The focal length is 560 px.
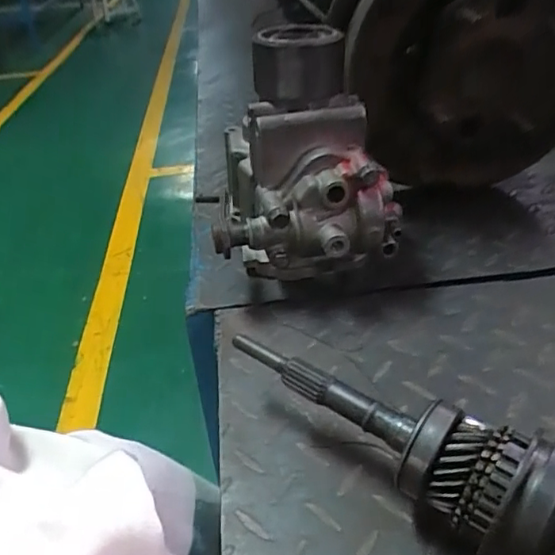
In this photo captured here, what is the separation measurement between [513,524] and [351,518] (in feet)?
0.30

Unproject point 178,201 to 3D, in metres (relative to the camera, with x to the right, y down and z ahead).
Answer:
(-0.417, -0.320, 2.362)

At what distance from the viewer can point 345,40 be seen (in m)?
0.47

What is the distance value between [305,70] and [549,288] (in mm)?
257

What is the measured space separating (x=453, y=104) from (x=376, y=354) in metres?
0.26

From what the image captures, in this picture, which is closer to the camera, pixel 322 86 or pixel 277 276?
pixel 322 86

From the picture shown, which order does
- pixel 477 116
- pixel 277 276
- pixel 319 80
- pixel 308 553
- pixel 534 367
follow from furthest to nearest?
pixel 477 116, pixel 277 276, pixel 319 80, pixel 534 367, pixel 308 553

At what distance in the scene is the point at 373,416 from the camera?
300 millimetres

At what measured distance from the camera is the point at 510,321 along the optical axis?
416 mm

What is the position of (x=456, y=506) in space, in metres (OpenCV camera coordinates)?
(0.084, 0.107, 0.262)

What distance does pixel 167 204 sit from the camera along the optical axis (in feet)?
7.45

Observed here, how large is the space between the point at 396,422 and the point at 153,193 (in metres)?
2.28

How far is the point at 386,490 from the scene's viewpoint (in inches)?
12.34

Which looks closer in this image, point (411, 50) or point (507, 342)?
point (507, 342)

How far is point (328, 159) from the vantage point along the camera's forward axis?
0.42m

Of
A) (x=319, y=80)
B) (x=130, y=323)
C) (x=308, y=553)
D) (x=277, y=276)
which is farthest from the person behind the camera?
(x=130, y=323)

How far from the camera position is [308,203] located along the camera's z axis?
41.7cm

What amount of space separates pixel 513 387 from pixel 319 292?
163mm

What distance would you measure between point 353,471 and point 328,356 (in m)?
0.10

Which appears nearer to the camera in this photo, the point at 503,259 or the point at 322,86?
the point at 322,86

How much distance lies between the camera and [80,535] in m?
0.19

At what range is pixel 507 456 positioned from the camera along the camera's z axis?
255 mm

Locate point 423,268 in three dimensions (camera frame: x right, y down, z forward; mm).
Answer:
(124, -8, 474)
